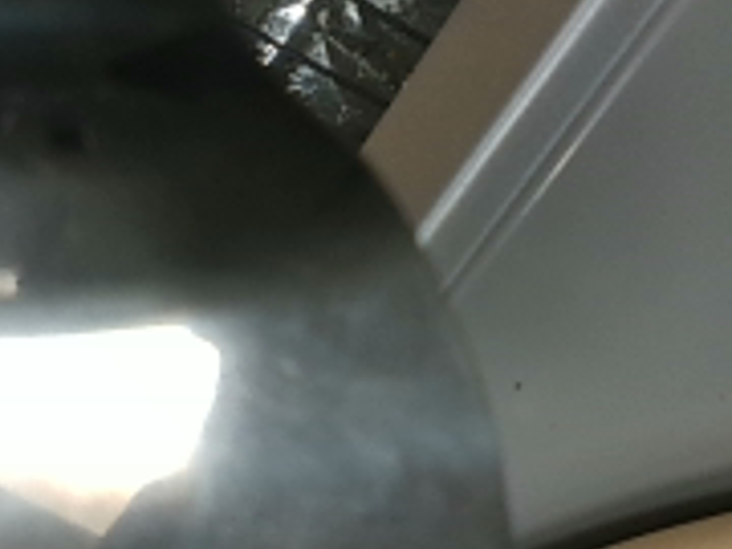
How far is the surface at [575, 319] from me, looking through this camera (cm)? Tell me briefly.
Looks like 18.7 cm.
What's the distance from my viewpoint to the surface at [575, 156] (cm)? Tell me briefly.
Maybe 17.3 cm.
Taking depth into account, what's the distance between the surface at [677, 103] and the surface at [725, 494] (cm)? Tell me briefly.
Roughly 7.1 cm.
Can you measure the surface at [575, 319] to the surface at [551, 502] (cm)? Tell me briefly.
Straight line: 3.5 cm.
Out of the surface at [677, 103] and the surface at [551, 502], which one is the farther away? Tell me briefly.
Probably the surface at [551, 502].
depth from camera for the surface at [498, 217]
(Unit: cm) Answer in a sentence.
I'd say 17.8 cm.
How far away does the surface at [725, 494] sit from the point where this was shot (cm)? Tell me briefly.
Roughly 20.6 cm from the viewpoint.
